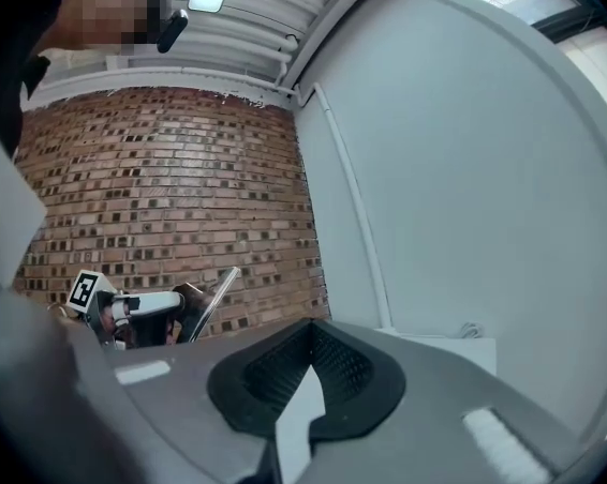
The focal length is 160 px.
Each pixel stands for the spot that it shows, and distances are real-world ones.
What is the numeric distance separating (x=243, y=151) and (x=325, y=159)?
509 mm

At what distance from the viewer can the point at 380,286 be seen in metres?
0.615

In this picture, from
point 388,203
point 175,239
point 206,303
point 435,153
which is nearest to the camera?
point 206,303

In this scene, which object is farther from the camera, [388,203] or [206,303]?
[388,203]

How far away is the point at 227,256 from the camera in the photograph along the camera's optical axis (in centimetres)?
74.0

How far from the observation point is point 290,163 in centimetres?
106.4

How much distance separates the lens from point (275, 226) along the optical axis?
2.951ft

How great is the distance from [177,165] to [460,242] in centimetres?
125.8

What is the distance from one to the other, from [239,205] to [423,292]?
91.9cm

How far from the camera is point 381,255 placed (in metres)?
0.627

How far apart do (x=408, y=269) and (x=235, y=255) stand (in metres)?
0.754

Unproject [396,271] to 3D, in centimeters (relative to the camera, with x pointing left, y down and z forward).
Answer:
(-35.9, 11.6, 56.8)

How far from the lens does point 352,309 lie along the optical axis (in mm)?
773

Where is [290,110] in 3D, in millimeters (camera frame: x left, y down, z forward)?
(134, -1183, 1219)

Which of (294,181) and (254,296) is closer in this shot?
(254,296)

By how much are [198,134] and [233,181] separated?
39.9 cm

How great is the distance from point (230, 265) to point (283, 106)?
1410 mm

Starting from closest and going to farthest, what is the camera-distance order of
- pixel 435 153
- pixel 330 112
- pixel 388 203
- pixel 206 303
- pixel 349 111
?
pixel 206 303
pixel 435 153
pixel 388 203
pixel 349 111
pixel 330 112

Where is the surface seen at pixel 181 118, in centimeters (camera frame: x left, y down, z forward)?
(78.0, -77.2, 73.6)

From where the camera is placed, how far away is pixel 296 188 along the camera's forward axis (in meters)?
1.034

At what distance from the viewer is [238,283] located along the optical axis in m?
0.737

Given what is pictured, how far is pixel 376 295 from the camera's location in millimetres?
619

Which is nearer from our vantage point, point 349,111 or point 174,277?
point 174,277
